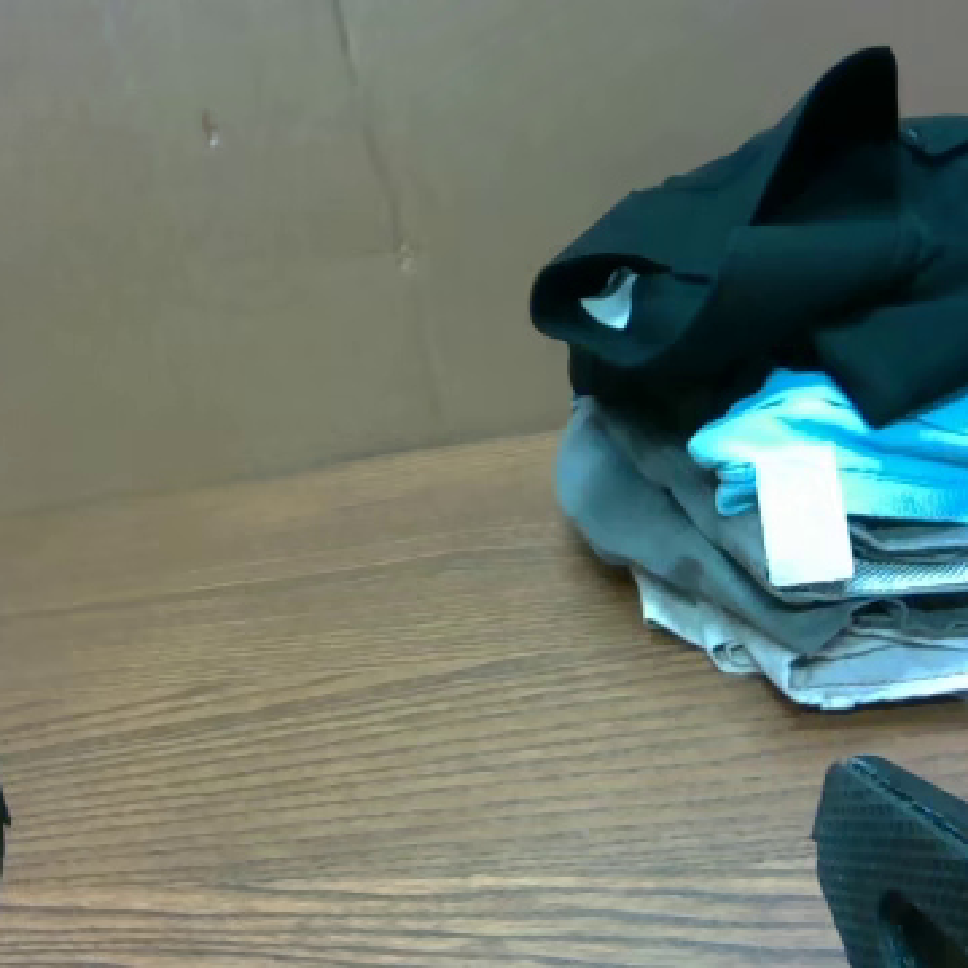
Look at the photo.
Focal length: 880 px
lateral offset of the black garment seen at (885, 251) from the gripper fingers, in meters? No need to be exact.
Looks like 0.17 m right.
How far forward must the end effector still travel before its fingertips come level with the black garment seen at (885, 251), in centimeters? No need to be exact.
The black garment seen at (885, 251) is 25 cm ahead.
